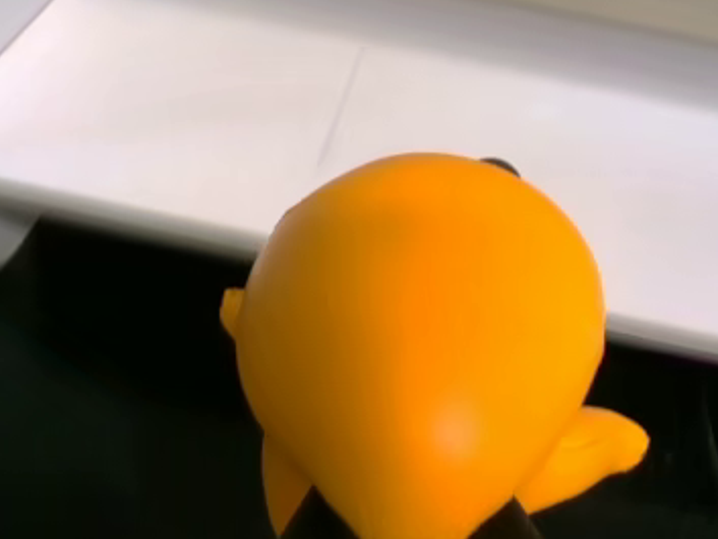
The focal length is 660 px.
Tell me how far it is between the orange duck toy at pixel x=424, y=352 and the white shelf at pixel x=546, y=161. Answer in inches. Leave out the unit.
8.8
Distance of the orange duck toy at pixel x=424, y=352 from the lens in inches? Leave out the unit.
3.0
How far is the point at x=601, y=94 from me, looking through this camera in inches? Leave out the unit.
12.1
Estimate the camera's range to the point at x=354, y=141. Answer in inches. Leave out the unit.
11.1
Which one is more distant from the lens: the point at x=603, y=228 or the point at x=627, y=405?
point at x=627, y=405
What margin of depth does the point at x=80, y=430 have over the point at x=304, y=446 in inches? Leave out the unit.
8.5
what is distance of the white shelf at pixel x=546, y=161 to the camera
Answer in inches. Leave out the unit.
11.1
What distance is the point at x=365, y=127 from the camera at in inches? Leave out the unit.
11.3
